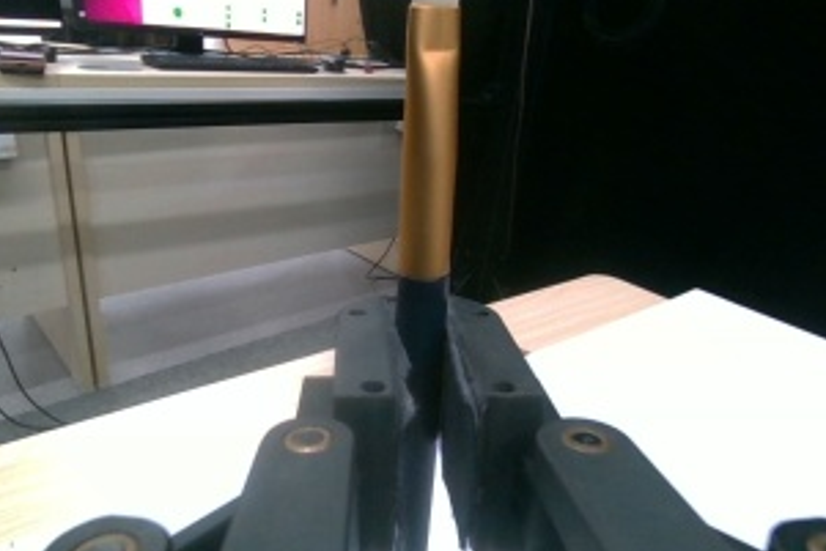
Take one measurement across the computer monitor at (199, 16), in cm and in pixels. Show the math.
True size ≈ 62.1 cm
Edge pixels: (64, 16), (303, 16)
Size in the image = 303 - 64 = 239 px
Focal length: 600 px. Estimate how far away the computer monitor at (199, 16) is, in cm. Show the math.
Depth = focal length × true size / size in the image = 600 × 62.1 / 239 = 155.9 cm
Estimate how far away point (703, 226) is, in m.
1.246
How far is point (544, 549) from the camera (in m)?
0.071
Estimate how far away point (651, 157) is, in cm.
132.2
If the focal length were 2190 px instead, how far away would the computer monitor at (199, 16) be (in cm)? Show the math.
Depth = focal length × true size / size in the image = 2190 × 62.1 / 239 = 569.0 cm
